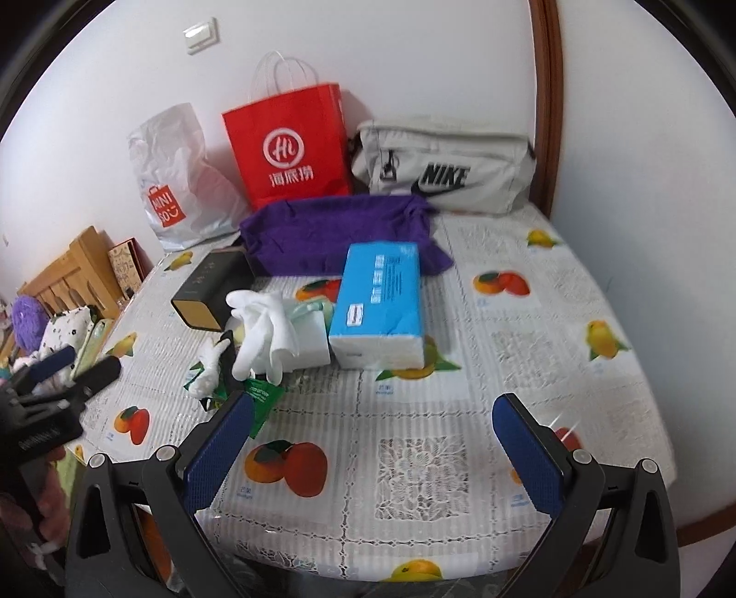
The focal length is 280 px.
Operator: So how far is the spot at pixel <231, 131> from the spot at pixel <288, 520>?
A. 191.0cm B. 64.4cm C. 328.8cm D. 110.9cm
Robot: B. 64.4cm
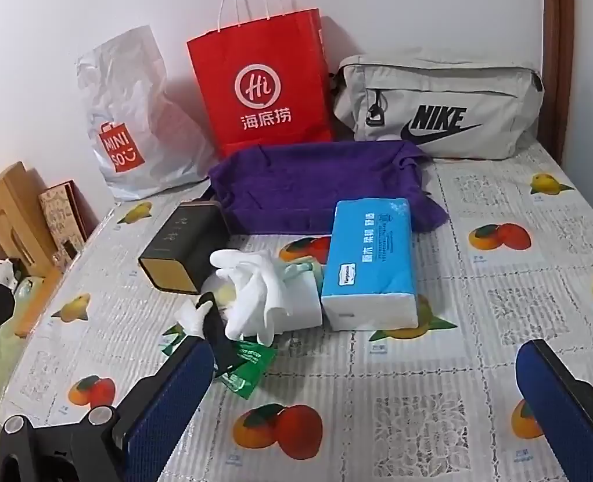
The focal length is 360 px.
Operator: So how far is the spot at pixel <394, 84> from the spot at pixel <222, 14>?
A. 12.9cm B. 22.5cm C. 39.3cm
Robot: C. 39.3cm
